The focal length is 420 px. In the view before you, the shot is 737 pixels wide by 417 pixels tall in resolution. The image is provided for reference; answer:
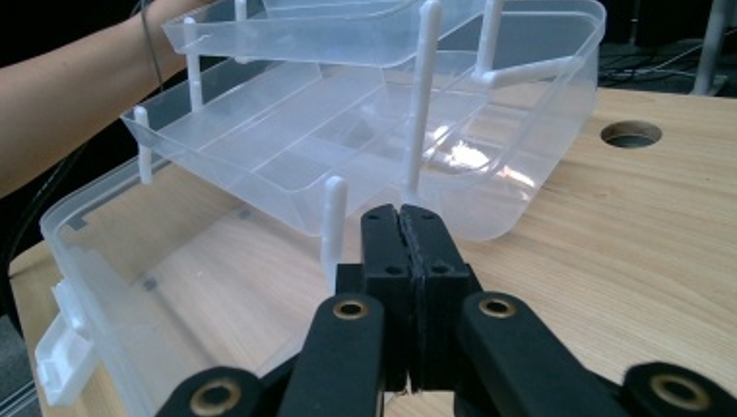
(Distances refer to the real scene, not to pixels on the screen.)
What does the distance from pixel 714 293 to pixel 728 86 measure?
5.498ft

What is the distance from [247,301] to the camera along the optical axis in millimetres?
360

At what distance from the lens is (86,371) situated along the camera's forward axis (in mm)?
245

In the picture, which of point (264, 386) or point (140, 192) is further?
point (140, 192)

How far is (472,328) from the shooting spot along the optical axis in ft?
0.21

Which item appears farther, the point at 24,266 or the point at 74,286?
the point at 24,266

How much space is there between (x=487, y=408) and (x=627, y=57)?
2194mm

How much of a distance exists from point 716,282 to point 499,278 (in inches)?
5.11

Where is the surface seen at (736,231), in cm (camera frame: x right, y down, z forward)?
(25.0, 1.6, 28.8)

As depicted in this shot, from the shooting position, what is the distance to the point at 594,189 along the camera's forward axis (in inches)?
14.01

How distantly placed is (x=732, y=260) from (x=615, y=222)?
7.2cm

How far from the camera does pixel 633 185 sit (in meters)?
0.35

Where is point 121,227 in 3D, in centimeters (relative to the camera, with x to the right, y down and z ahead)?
(-24.1, 1.9, 40.5)

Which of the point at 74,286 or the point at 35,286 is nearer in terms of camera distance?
the point at 74,286

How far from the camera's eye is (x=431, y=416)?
24.5 cm

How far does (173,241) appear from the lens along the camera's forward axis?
44.7cm

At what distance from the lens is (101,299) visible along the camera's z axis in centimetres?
28.9
